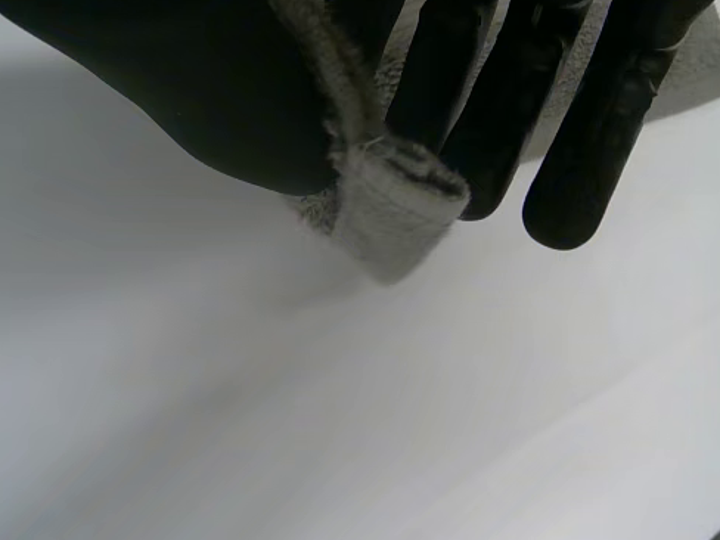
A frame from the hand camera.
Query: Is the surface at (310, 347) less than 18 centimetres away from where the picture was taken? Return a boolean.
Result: False
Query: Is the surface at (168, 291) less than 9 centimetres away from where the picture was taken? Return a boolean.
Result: False
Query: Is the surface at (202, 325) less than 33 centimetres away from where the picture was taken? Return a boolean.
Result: True
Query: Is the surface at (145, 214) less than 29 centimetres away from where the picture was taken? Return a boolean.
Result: True
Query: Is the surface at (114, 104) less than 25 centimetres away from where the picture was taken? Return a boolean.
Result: True
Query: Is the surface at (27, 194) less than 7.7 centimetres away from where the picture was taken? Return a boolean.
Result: False
